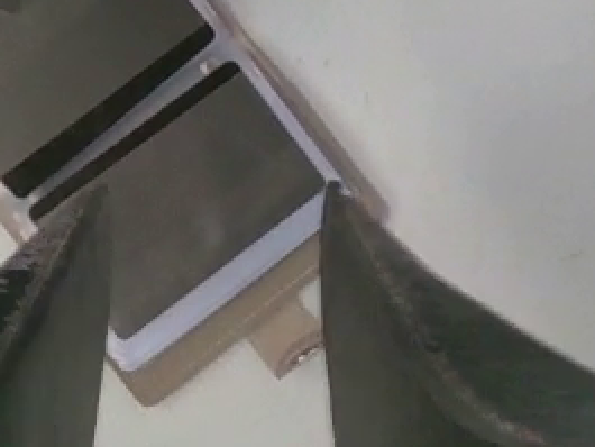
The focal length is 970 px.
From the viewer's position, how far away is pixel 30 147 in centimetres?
30.8

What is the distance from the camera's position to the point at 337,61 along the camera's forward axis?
0.34 metres

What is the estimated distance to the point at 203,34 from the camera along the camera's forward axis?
1.031 ft

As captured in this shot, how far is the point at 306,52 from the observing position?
1.093ft

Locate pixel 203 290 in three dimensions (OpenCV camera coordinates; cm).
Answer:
(-3.1, 2.1, 31.9)

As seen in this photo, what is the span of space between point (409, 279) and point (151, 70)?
0.721 ft

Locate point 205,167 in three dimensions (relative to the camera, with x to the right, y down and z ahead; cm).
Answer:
(-3.1, -1.9, 31.8)

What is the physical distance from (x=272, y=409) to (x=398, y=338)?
25.5cm

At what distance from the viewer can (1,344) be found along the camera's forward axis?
8.7cm

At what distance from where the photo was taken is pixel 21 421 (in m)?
0.08

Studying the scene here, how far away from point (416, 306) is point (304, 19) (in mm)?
246

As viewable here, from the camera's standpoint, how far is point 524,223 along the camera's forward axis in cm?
34.8

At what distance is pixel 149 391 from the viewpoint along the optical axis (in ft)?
1.07

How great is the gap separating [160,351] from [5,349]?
23.7 cm

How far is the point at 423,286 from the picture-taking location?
10.7 centimetres

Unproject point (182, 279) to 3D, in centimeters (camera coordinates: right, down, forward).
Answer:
(-3.8, 1.8, 31.8)

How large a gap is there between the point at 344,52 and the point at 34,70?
10.6cm

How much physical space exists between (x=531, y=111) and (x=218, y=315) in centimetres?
13.0
